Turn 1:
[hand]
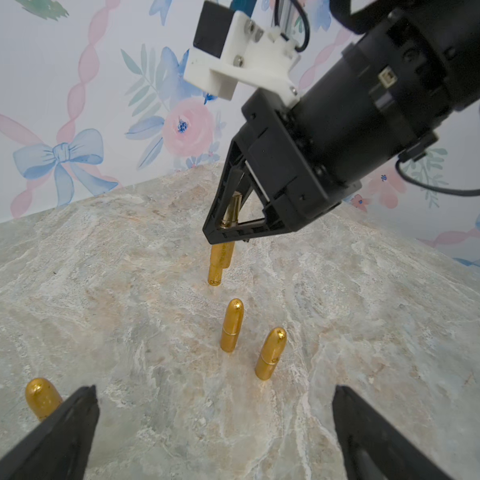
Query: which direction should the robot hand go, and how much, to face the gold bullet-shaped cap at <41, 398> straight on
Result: 0.127 m to the left, 0.095 m down
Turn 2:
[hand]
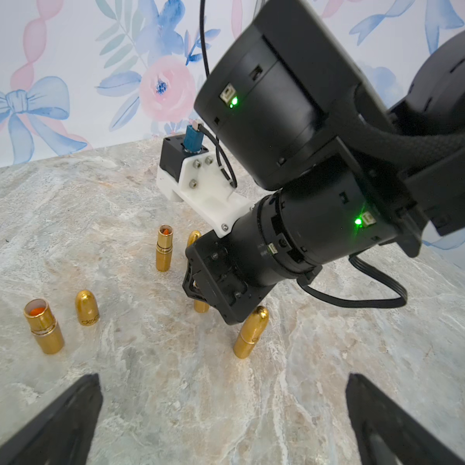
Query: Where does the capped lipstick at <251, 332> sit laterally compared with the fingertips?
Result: 0.025 m to the right
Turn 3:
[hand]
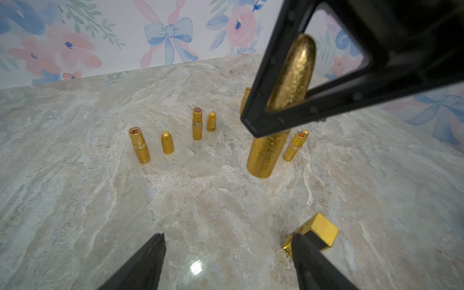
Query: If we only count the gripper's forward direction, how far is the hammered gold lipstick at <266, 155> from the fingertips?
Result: 0.022 m
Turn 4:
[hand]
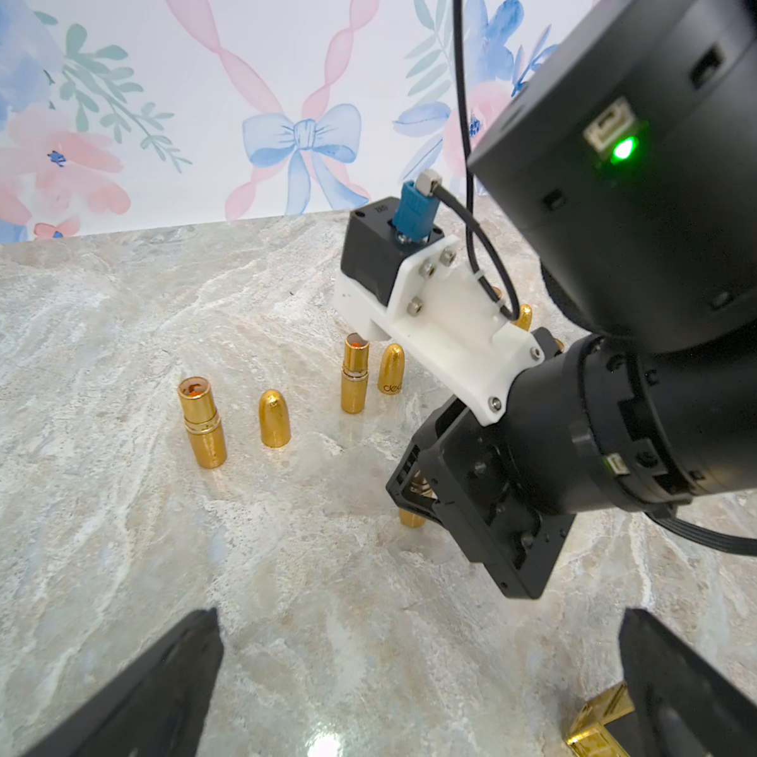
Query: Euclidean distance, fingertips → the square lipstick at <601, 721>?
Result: 0.142 m
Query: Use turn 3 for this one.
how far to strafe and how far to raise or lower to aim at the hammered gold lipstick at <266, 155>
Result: 0.022 m to the right, 0.040 m up
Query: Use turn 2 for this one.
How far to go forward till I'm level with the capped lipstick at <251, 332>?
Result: 0.117 m
